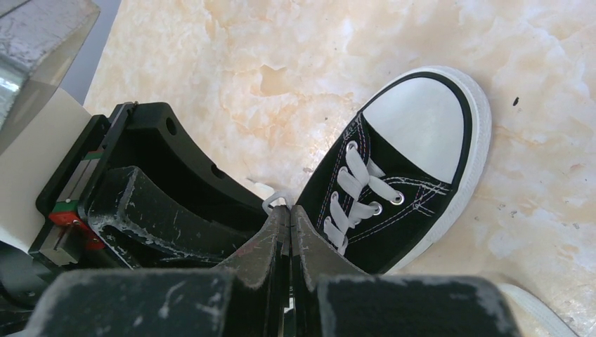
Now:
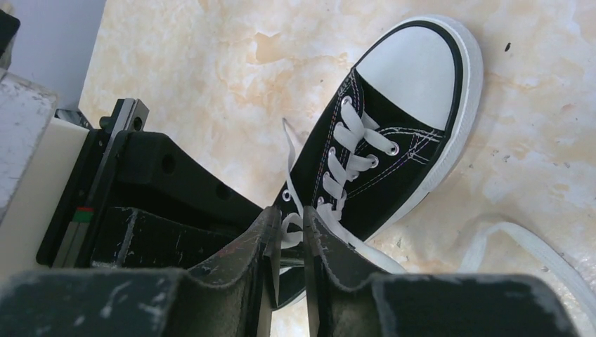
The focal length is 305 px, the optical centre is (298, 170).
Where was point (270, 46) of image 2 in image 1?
[276, 79]
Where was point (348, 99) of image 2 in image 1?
[354, 144]
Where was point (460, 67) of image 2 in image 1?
[469, 122]
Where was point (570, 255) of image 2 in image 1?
[579, 322]
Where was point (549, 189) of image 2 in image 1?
[558, 250]
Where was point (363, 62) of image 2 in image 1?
[370, 108]
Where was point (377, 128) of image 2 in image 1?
[383, 176]
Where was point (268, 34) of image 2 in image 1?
[274, 67]
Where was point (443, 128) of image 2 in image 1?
[450, 181]
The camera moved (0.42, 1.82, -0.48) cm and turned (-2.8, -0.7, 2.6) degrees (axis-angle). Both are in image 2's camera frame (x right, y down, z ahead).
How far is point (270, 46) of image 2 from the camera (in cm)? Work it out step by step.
In image 1: (276, 79)
Lens distortion: small
With the camera's turn undone = (276, 79) rotated by (2.8, 0.7, -2.6) degrees = (275, 64)
Disparity in y = 64 - 46 = 18 px
Pixels from centre = 64 - 170 = -106 px
Depth = (focal length · move down - pixels from centre · move ahead) / disparity = (305 · 1.82 - (-106) · (-0.48)) / 18 = (555.1 - 50.88) / 18 = 504.22 / 18 = 28.0 cm
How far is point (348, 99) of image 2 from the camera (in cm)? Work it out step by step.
In image 1: (354, 144)
Lens distortion: small
With the camera's turn undone = (354, 144) rotated by (2.8, 0.7, -2.6) degrees = (357, 126)
Disparity in y = 126 - 99 = 27 px
Pixels from centre = 126 - 170 = -44 px
Depth = (focal length · move down - pixels from centre · move ahead) / disparity = (305 · 1.82 - (-44) · (-0.48)) / 27 = (555.1 - 21.12) / 27 = 533.98 / 27 = 19.8 cm
